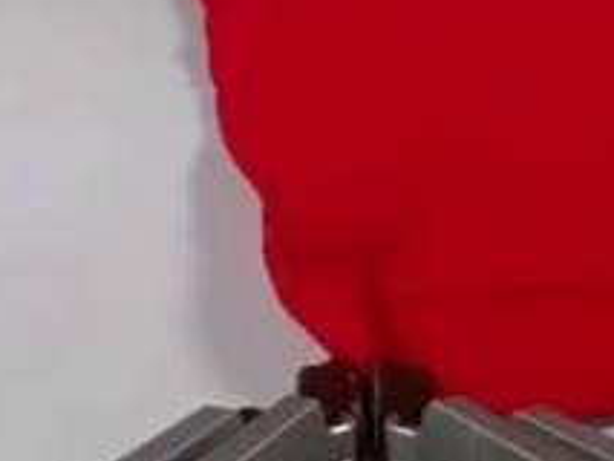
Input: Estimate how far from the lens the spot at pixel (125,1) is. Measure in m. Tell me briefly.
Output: Roughly 0.444 m.
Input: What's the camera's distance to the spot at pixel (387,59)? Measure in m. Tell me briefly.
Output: Depth: 0.381 m.
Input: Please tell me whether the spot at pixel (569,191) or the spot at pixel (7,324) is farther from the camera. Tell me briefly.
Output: The spot at pixel (569,191), by depth.
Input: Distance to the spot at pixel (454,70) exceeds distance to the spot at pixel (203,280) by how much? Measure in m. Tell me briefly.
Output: Roughly 0.094 m farther from the camera.
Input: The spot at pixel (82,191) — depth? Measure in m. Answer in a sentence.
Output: The camera is 0.316 m from the spot at pixel (82,191).
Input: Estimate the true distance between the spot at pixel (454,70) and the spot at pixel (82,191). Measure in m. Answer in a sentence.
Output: My estimate is 0.152 m.
